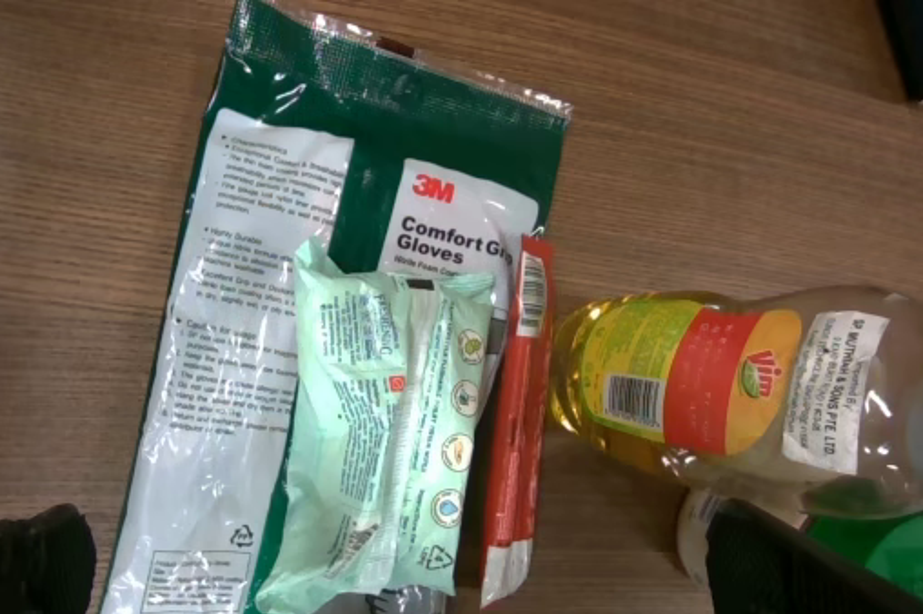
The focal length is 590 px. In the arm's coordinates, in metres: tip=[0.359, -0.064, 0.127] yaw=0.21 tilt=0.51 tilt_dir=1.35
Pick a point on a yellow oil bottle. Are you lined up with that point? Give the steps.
Yellow oil bottle: pixel (691, 371)
Where the gripper would land: (327, 432)
Error right in the picture ≈ 0.100 m
Error up in the picture ≈ 0.024 m
Picture right, in the arm's axes = (cos(yaw), sin(yaw)) = (cos(0.21), sin(0.21)) = (0.978, 0.208)
Picture up, in the arm's axes = (-sin(yaw), cos(yaw)) = (-0.208, 0.978)
Move = error right · picture right + error up · picture up = 0.100 · (0.978, 0.208) + 0.024 · (-0.208, 0.978) = (0.093, 0.044) m
Target = tip + move = (0.359, -0.064) + (0.093, 0.044) = (0.452, -0.020) m
Length of the move = √(0.093² + 0.044²) = 0.103 m
Lined up (within 0.02 m)? 0.103 ≥ 0.02, so no
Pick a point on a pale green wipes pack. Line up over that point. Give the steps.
Pale green wipes pack: pixel (371, 418)
Where the gripper would land: (327, 432)
Error right in the picture ≈ 0.013 m
Error up in the picture ≈ 0.007 m
Picture right, in the arm's axes = (cos(yaw), sin(yaw)) = (cos(0.21), sin(0.21)) = (0.978, 0.208)
Picture up, in the arm's axes = (-sin(yaw), cos(yaw)) = (-0.208, 0.978)
Move = error right · picture right + error up · picture up = 0.013 · (0.978, 0.208) + 0.007 · (-0.208, 0.978) = (0.011, 0.010) m
Target = tip + move = (0.359, -0.064) + (0.011, 0.010) = (0.370, -0.054) m
Length of the move = √(0.011² + 0.010²) = 0.015 m
Already lined up (within 0.02 m)? 0.015 < 0.02, so yes
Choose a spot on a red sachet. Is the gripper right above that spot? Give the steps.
Red sachet: pixel (518, 418)
Where the gripper would land: (327, 432)
Error right in the picture ≈ 0.077 m
Error up in the picture ≈ 0.001 m
Picture right, in the arm's axes = (cos(yaw), sin(yaw)) = (cos(0.21), sin(0.21)) = (0.978, 0.208)
Picture up, in the arm's axes = (-sin(yaw), cos(yaw)) = (-0.208, 0.978)
Move = error right · picture right + error up · picture up = 0.077 · (0.978, 0.208) + 0.001 · (-0.208, 0.978) = (0.075, 0.017) m
Target = tip + move = (0.359, -0.064) + (0.075, 0.017) = (0.434, -0.047) m
Length of the move = √(0.075² + 0.017²) = 0.077 m
Lined up (within 0.02 m)? 0.077 ≥ 0.02, so no
